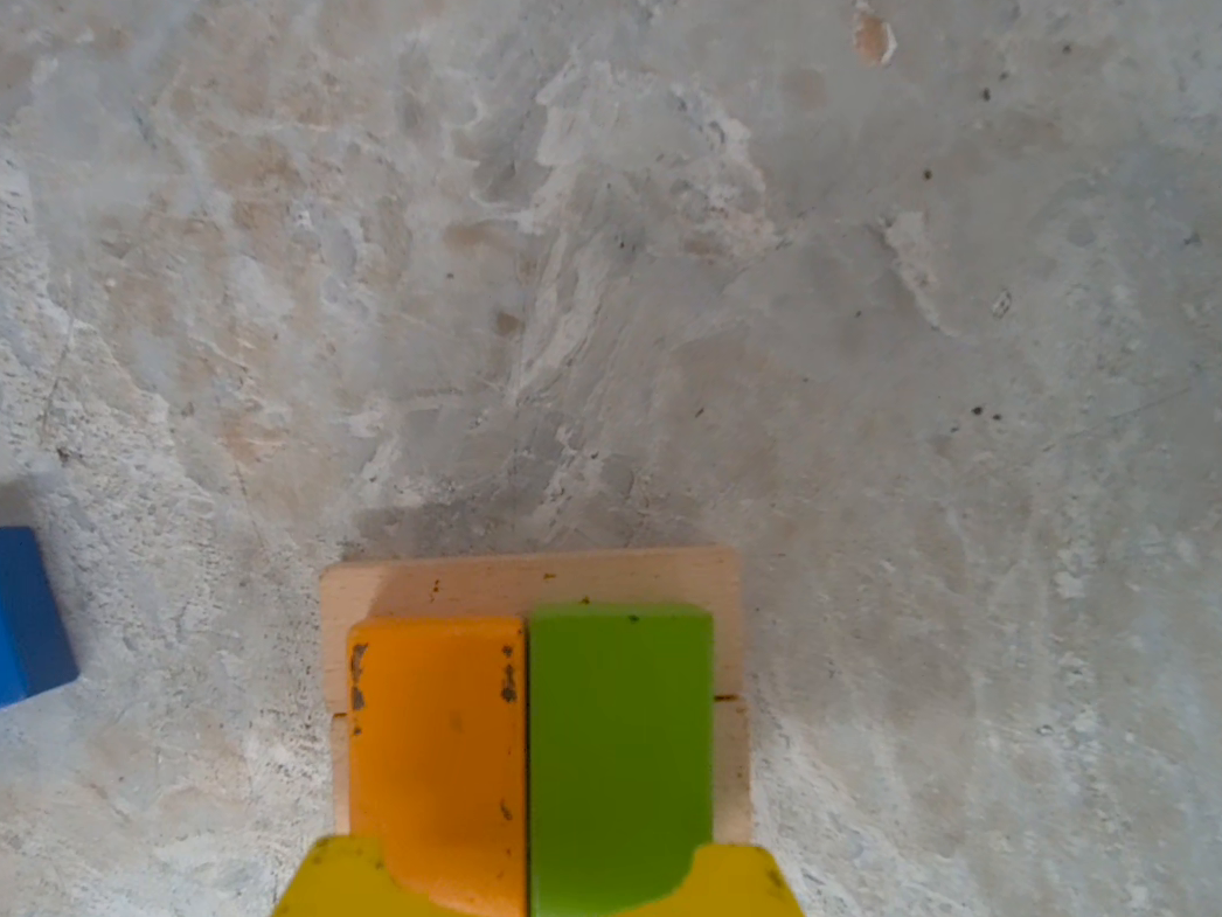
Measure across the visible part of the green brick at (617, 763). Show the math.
Real size ~ 2.9 cm
Opposite edges: (529, 763), (710, 763)
Apparent size = 710 - 529 = 181 px
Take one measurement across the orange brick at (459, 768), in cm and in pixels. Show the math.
Real size ~ 2.8 cm
Opposite edges: (351, 770), (526, 768)
Apparent size = sqrt((526 - 351)**2 + (770 - 768)**2) = 175 px
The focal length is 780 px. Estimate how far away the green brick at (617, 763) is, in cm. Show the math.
Distance = focal length * real size / apparent size = 780 * 2.9 / 181 = 12.5 cm
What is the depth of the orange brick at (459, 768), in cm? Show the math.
Distance = focal length * real size / apparent size = 780 * 2.8 / 175 = 12.5 cm
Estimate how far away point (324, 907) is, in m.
0.084
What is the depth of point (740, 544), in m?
0.154
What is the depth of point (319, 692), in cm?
15.5
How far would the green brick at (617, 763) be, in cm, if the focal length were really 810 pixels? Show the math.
Distance = focal length * real size / apparent size = 810 * 2.9 / 181 = 13.0 cm
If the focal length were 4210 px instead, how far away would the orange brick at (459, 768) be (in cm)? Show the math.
Distance = focal length * real size / apparent size = 4210 * 2.8 / 175 = 67.4 cm
